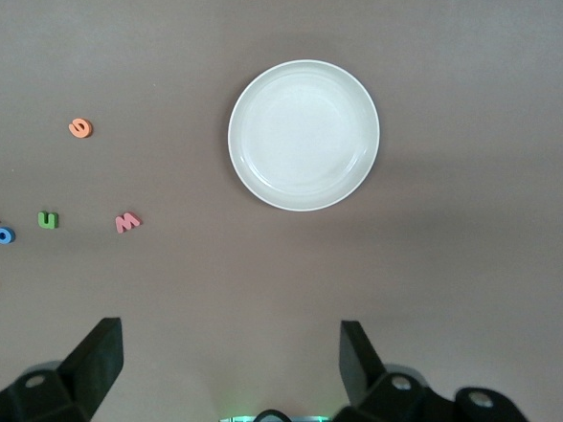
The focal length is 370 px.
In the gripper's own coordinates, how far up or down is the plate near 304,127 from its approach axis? Shift 11 centimeters up.
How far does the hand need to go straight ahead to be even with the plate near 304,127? Estimated 35 centimeters.
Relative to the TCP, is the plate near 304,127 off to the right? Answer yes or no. Yes
